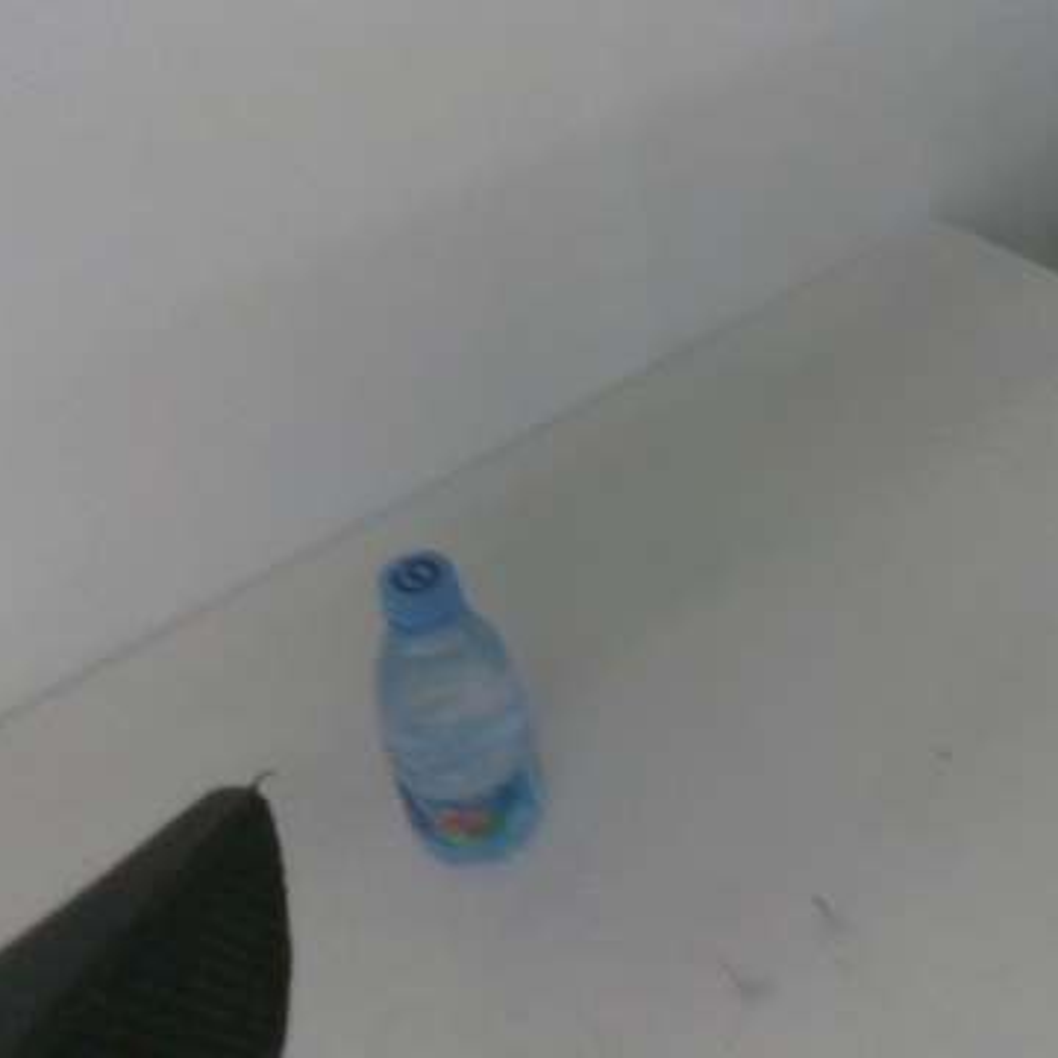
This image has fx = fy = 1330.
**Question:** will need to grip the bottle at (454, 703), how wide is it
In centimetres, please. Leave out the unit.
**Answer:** 6.2

